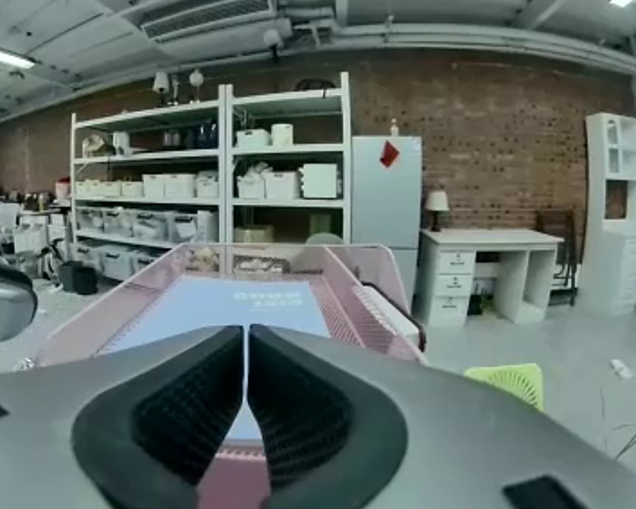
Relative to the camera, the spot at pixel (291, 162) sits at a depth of 249 centimetres.
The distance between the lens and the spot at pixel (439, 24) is 187 centimetres.
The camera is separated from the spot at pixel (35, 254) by 222 centimetres.
